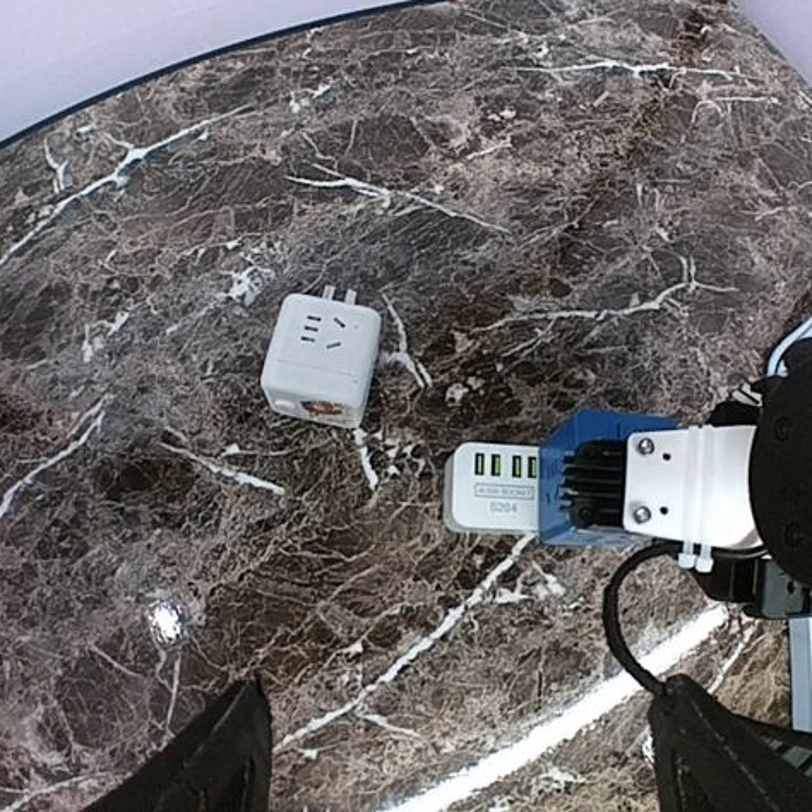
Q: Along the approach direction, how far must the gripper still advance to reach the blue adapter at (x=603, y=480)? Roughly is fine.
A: 12 centimetres
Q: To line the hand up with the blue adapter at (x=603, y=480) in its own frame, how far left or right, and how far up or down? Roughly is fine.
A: 5 centimetres to the right / 3 centimetres down
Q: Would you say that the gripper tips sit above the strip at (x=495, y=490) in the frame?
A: no
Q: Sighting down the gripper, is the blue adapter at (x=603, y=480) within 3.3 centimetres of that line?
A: no
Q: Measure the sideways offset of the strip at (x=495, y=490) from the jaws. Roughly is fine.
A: 2 centimetres to the right
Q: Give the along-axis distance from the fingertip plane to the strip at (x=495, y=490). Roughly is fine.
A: 22 centimetres
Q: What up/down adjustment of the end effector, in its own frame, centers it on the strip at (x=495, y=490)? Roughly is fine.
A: 9 centimetres down
